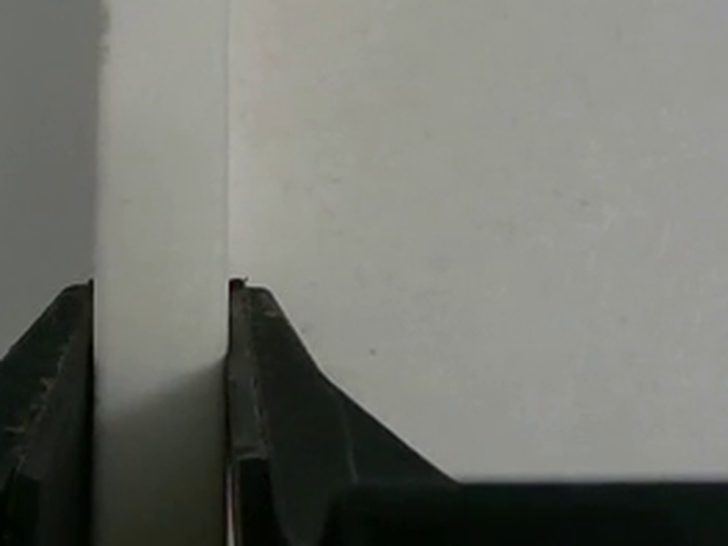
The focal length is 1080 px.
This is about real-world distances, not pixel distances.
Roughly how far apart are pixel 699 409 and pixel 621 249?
2.5cm

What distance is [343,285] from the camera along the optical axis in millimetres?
156

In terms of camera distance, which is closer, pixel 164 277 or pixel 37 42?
pixel 164 277

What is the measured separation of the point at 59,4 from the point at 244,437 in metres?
0.330

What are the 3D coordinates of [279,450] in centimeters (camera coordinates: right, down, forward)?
(-0.7, 1.4, 8.8)

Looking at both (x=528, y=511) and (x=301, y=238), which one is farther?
(x=301, y=238)

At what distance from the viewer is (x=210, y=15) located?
119 mm

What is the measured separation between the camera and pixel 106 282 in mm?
115

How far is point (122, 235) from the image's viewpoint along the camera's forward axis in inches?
4.56

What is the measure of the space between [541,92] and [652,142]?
0.018 meters

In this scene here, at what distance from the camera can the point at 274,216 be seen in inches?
6.06

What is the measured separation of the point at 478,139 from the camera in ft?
0.522

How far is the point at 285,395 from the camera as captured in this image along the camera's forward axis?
103mm

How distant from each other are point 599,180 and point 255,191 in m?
0.050

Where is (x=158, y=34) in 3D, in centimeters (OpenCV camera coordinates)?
(-2.3, -2.7, 11.7)

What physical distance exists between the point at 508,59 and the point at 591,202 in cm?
2.4

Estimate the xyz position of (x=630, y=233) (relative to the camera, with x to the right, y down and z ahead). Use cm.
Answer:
(3.8, -0.6, 16.3)

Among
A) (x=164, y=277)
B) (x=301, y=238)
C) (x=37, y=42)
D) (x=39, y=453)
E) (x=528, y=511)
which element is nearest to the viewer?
(x=528, y=511)

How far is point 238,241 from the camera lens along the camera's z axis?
153 mm

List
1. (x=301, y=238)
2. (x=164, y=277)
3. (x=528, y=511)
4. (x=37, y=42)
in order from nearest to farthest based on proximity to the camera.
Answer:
(x=528, y=511) < (x=164, y=277) < (x=301, y=238) < (x=37, y=42)

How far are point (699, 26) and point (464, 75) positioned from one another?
3.7cm

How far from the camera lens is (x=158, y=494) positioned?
10.9 centimetres

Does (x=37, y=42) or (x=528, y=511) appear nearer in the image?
(x=528, y=511)
